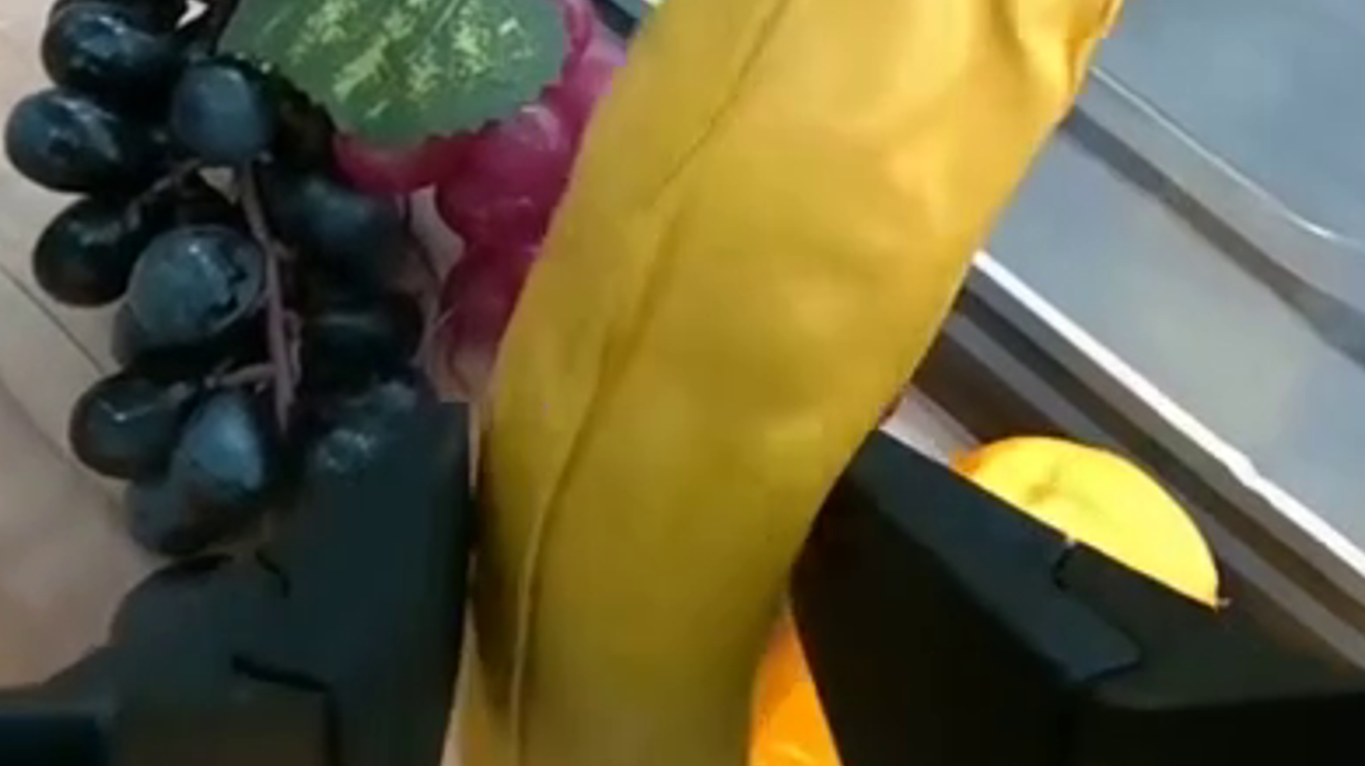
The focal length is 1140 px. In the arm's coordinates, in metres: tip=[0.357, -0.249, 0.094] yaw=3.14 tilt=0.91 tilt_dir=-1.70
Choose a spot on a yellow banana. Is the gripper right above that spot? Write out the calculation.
Yellow banana: at (827, 138)
Spot straight below the gripper: (647, 457)
Gap right in the picture: about 0.002 m
Gap up in the picture: about 0.006 m
Picture right, in the arm's axes = (cos(yaw), sin(yaw)) = (cos(3.14), sin(3.14)) = (-1.000, 0.002)
Picture up, in the arm's axes = (-sin(yaw), cos(yaw)) = (-0.002, -1.000)
Move = gap right * picture right + gap up * picture up = 0.002 * (-1.000, 0.002) + 0.006 * (-0.002, -1.000) = (-0.002, -0.006) m
Goal = tip + move = (0.357, -0.249) + (-0.002, -0.006) = (0.355, -0.255) m
Length of the move = sqrt((-0.002)^2 + (-0.006)^2) = 0.006 m
Lined up (within 0.02 m)? 0.006 < 0.02, so yes
